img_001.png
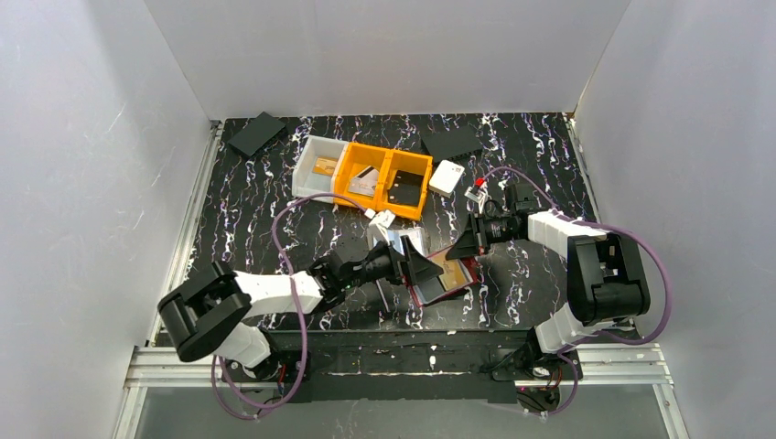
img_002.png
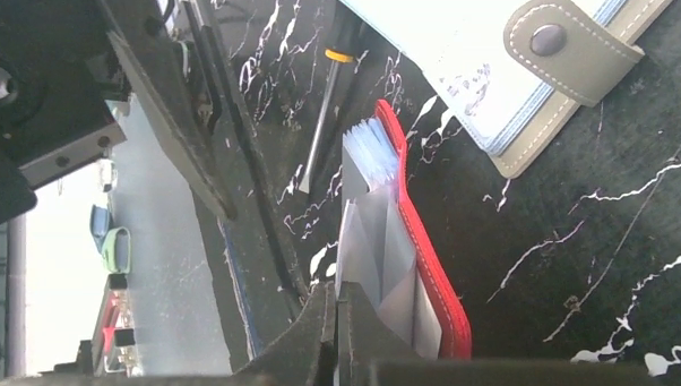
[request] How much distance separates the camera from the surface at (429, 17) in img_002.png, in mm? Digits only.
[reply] 227
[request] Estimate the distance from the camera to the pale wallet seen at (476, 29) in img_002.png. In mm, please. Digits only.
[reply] 205
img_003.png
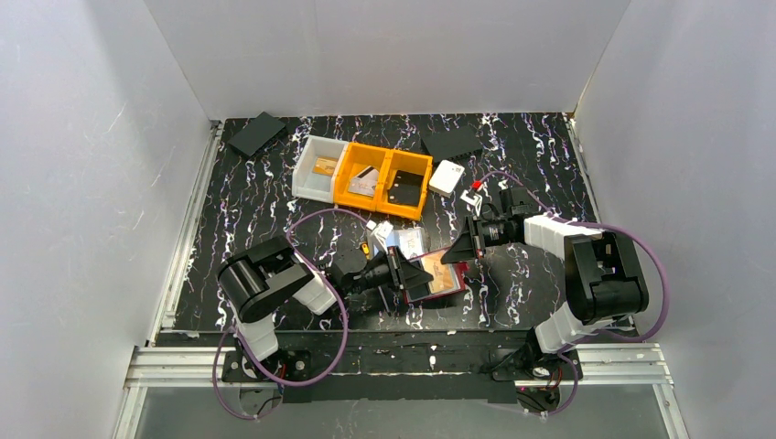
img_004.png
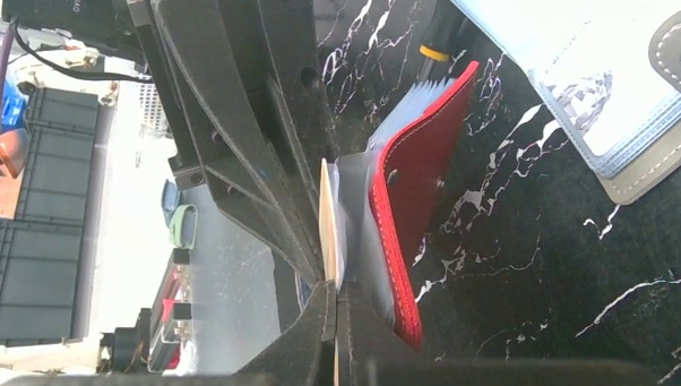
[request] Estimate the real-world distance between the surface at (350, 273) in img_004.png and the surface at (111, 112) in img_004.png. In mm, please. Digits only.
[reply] 3000
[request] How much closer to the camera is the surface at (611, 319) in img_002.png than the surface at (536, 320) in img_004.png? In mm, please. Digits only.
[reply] 40
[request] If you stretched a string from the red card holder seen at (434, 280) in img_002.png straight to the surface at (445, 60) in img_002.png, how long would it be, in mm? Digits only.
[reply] 123
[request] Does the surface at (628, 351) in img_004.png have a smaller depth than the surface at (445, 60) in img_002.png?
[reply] yes
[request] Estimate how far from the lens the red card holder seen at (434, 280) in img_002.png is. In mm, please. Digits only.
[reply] 128
